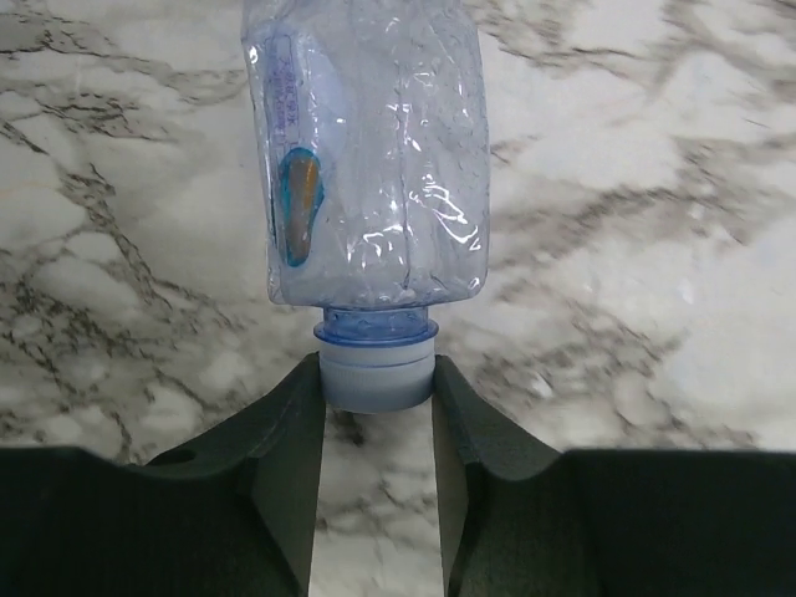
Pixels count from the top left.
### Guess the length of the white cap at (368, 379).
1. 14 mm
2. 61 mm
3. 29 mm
3. 29 mm

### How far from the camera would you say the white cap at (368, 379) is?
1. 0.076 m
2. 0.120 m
2. 0.120 m

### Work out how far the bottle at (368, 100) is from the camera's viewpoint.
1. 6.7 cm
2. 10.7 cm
2. 10.7 cm

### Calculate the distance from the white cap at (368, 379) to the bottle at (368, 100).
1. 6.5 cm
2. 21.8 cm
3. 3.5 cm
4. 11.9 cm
1. 6.5 cm

